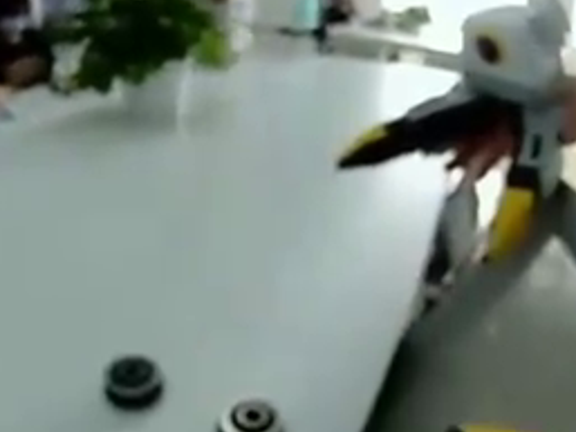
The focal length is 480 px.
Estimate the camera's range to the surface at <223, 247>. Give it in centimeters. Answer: 51.9
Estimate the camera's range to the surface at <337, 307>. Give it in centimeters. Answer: 44.0
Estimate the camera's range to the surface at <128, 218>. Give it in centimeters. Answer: 56.5
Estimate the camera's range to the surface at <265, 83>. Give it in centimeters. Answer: 133.3
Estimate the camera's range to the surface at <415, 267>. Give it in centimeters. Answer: 51.4
